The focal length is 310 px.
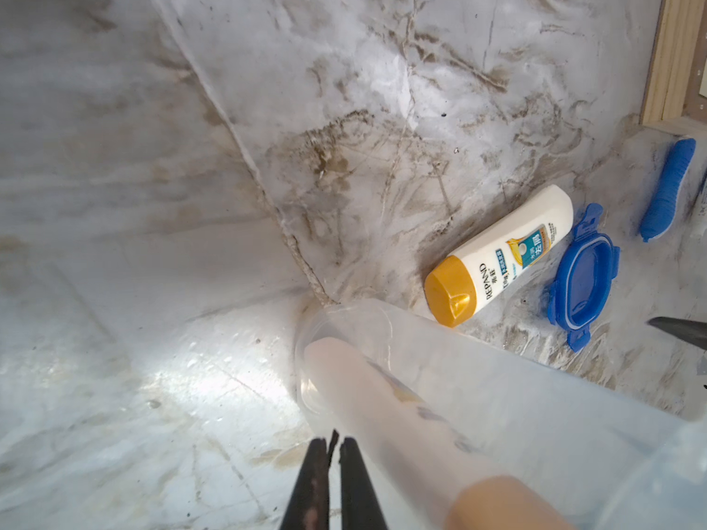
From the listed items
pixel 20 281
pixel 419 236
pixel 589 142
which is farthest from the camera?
pixel 589 142

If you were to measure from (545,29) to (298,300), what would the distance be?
0.232 metres

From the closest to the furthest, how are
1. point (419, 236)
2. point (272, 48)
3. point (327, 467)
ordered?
point (327, 467) < point (272, 48) < point (419, 236)

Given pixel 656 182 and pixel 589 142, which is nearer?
pixel 589 142

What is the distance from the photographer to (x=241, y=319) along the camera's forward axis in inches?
5.67

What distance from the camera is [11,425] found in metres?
0.106

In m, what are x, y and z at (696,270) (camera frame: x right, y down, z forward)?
(0.481, 0.007, 0.469)

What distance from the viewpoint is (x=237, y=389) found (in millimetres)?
148

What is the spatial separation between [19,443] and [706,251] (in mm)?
725

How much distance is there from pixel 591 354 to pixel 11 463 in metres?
0.444

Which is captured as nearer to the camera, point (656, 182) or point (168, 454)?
point (168, 454)

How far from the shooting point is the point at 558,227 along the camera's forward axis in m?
0.218

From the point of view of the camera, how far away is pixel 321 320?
166 mm

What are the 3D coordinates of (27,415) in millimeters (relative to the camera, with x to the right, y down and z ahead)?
(-120, 52, 108)

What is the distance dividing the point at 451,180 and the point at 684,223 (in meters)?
0.409

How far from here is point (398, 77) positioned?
16.7 cm

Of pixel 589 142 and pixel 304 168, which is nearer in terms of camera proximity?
pixel 304 168

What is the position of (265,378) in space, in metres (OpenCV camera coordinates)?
(-0.045, 0.053, 0.154)

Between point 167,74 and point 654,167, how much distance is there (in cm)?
44.0

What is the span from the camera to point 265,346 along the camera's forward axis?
152 millimetres

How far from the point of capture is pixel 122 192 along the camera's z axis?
0.114 m

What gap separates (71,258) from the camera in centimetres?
10.9
